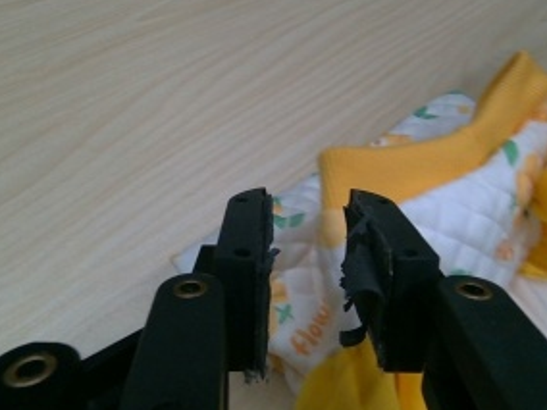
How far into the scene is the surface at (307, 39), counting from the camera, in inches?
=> 11.6 in
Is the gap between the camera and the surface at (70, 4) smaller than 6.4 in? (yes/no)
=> no
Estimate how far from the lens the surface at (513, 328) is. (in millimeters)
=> 58 mm
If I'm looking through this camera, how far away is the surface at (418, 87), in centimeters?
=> 28.4 cm
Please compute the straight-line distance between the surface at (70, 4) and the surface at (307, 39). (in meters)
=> 0.164 m
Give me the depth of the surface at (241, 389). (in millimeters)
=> 169 mm
